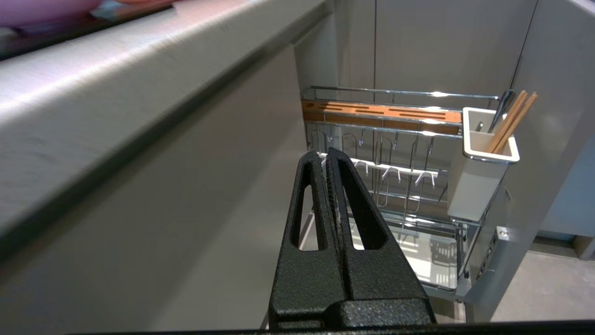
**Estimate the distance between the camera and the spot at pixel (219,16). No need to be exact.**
about 238 mm

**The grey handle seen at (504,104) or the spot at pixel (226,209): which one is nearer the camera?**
the spot at pixel (226,209)

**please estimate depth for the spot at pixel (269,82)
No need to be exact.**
about 386 mm

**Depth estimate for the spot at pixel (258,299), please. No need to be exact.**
about 429 mm

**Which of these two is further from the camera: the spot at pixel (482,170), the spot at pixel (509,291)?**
the spot at pixel (509,291)

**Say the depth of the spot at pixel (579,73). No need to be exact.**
about 392 mm

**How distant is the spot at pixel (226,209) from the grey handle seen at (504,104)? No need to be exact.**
about 530 mm

